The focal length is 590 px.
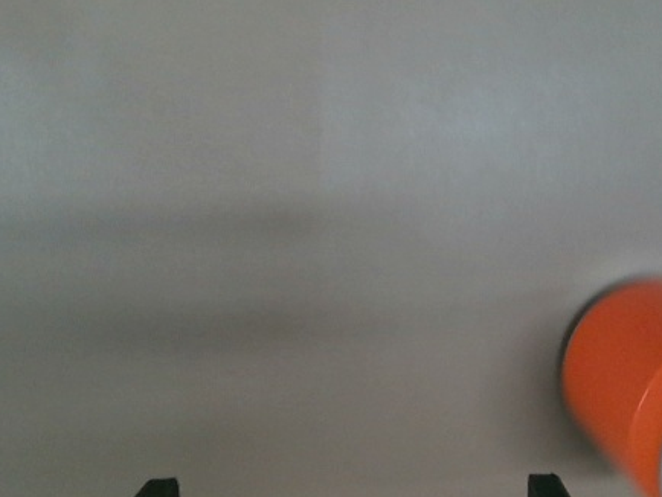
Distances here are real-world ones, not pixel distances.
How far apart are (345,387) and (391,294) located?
0.108 metres

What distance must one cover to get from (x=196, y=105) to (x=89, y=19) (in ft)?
0.394

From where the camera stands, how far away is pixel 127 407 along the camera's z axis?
2.039 feet

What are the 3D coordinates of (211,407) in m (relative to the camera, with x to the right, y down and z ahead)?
(-0.121, 0.164, 0.615)

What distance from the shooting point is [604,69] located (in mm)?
536

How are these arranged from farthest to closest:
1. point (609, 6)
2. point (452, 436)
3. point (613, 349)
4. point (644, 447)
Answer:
point (452, 436)
point (609, 6)
point (613, 349)
point (644, 447)

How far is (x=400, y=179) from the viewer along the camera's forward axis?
0.566 meters

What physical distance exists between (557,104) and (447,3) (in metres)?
0.139

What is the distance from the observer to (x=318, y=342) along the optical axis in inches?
23.51

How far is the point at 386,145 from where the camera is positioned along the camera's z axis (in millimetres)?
563

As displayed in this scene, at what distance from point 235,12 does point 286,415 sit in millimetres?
393

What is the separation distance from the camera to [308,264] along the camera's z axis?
0.585 meters

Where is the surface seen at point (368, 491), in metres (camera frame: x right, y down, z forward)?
(0.040, 0.259, 0.618)

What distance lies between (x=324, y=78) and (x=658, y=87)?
1.040 feet

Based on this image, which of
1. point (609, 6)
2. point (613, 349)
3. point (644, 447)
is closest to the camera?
point (644, 447)

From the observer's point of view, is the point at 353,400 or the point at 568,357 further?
the point at 353,400

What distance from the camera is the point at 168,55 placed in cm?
56.5

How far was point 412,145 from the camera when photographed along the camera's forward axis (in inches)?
22.07

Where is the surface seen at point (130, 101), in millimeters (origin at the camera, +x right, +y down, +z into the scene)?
(-185, -136, 574)

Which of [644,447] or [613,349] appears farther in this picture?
[613,349]

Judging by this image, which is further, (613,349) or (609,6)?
(609,6)

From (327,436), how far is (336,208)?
0.781 feet

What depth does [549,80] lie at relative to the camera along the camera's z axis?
21.33 inches
